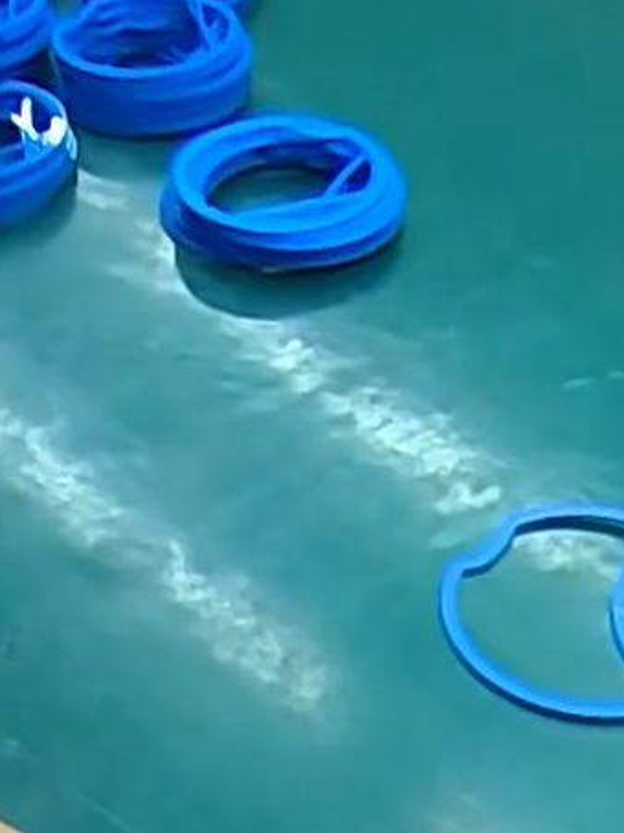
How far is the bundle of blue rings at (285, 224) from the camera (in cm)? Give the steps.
Edges: (159, 197), (407, 196)
Physical size ≈ 11.2 cm
Apparent size = √((407 - 159)² + (197 - 196)²) = 248 px
Focal length ≈ 1430 px
Distance = focal length × physical size / apparent size = 1430 × 11.2 / 248 = 64.6 cm
